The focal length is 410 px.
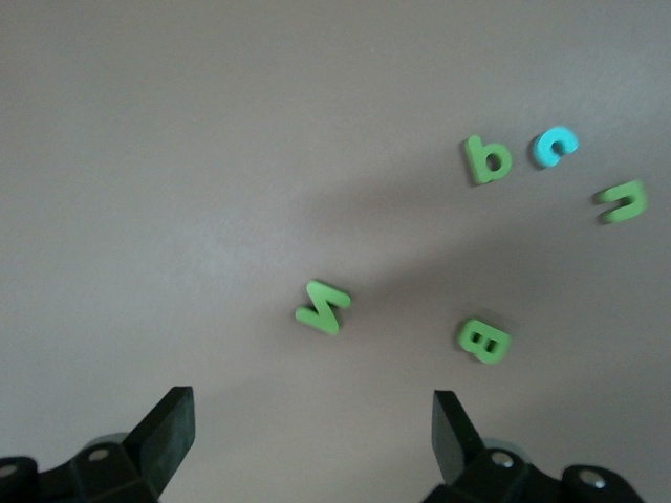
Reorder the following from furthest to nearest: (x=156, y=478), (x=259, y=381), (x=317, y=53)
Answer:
(x=259, y=381), (x=317, y=53), (x=156, y=478)

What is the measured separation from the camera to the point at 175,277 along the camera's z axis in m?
0.303

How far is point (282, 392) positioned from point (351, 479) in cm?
8.9

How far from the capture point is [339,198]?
296 millimetres

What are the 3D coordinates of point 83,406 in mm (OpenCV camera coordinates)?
(-199, 117, 313)

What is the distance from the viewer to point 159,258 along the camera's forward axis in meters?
0.301

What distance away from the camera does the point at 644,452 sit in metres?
0.313

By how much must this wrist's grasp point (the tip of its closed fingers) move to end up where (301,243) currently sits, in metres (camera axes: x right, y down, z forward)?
(-0.017, -0.071, 0.135)

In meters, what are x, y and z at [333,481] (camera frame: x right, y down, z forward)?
(-0.004, 0.177, 0.317)

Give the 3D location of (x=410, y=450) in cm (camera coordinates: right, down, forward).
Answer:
(5.6, 15.1, 31.4)

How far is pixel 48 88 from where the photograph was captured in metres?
0.289

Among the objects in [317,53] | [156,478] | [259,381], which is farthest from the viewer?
[259,381]

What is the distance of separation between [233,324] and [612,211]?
289mm

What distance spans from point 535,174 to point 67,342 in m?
0.372

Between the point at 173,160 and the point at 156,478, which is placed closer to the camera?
the point at 156,478

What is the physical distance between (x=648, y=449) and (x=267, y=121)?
38.1 cm

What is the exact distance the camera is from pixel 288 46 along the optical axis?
285 mm

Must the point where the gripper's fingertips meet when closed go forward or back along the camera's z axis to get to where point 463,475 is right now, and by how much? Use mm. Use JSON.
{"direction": "back", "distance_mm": 64}

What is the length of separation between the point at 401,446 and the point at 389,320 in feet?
0.332

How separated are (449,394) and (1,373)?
13.61 inches

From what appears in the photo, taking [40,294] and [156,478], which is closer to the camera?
[156,478]

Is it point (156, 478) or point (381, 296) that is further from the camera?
point (381, 296)

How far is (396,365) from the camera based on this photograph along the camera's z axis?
0.308 m

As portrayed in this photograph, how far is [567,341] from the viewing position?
0.305 m

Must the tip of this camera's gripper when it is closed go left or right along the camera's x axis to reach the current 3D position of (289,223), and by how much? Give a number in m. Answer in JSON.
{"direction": "left", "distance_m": 0.025}

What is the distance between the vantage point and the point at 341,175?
29.4cm

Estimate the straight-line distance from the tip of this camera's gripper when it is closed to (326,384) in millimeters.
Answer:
150
